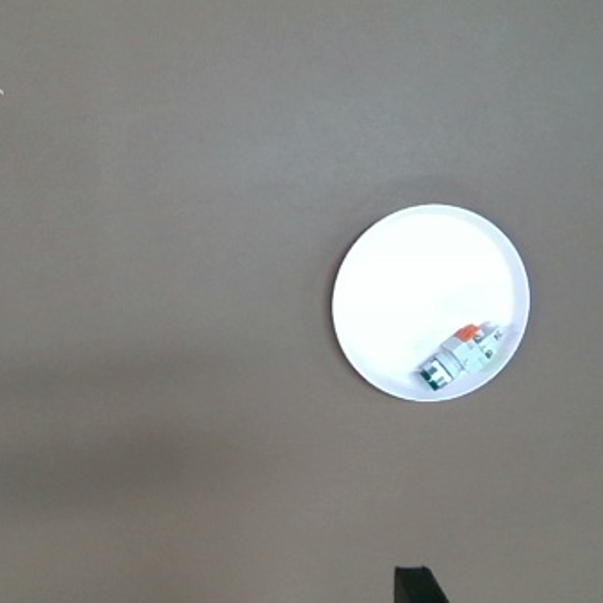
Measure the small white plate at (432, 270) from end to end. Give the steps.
Real size ≈ 18.5 cm
Endpoints: (332, 303), (528, 303)
Size in pixels = 528 − 332 = 196 px
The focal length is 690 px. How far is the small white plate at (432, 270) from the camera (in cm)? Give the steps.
Depth = focal length × real size / size in pixels = 690 × 18.5 / 196 = 65.1 cm
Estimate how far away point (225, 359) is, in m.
0.669
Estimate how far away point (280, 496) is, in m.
0.687
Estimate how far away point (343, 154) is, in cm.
64.5
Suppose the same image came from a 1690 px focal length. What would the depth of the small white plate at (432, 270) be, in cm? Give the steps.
Depth = focal length × real size / size in pixels = 1690 × 18.5 / 196 = 159.5 cm
